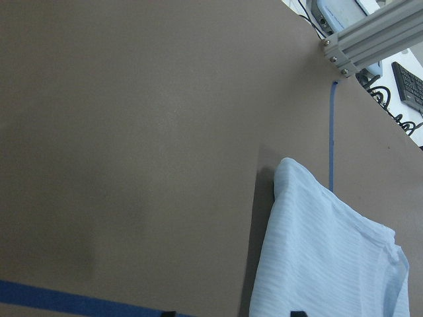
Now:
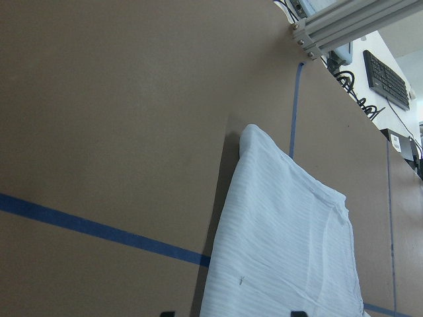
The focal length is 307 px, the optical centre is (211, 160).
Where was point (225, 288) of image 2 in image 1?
out of view
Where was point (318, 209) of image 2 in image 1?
[366, 250]
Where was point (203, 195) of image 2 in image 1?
[235, 248]
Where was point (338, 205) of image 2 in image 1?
[389, 243]
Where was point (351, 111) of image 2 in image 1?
[391, 131]
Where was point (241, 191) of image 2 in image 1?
[280, 241]
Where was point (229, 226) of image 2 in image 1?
[268, 287]
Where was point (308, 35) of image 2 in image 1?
[341, 51]
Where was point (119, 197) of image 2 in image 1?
[133, 264]
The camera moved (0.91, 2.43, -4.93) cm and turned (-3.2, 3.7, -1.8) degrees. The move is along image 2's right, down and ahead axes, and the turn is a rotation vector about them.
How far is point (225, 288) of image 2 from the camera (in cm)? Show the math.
Match in image 1: out of view, so can't triangulate
Depth ≈ 29.7 cm
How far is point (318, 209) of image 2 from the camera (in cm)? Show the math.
Match in image 1: (366, 250)
Lens distortion: small
With the camera's turn undone = (366, 250) rotated by (3.2, -3.7, 1.8) degrees = (337, 234)
Disparity in y = 234 − 209 = 25 px
Pixels from centre = 234 − 160 = 74 px
Depth = (focal length × move down − pixels from centre × move ahead) ÷ disparity = (307 × 2.43 − 74 × (-4.93)) ÷ 25 = (746.01 − (-364.82)) ÷ 25 = 1110.83 ÷ 25 = 44.4 cm
